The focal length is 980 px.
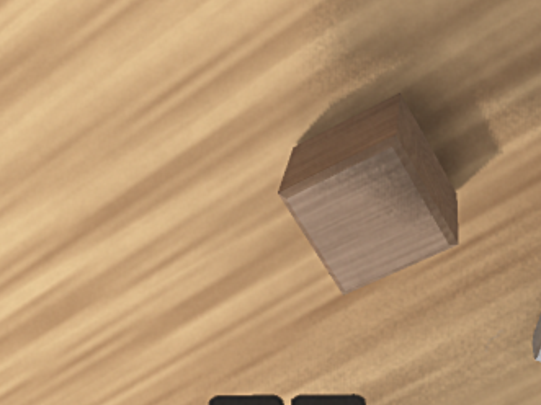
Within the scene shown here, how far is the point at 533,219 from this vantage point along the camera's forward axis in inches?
7.63

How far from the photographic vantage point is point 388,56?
0.604 ft

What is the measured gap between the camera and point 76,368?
22.8cm

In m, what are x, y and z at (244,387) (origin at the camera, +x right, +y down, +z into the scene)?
(-0.006, 0.042, 0.223)

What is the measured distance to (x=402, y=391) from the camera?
0.711ft

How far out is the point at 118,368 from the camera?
0.226 metres

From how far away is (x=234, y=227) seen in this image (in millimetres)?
205

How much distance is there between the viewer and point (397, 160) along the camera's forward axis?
0.548 ft

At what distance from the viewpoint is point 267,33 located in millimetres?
186
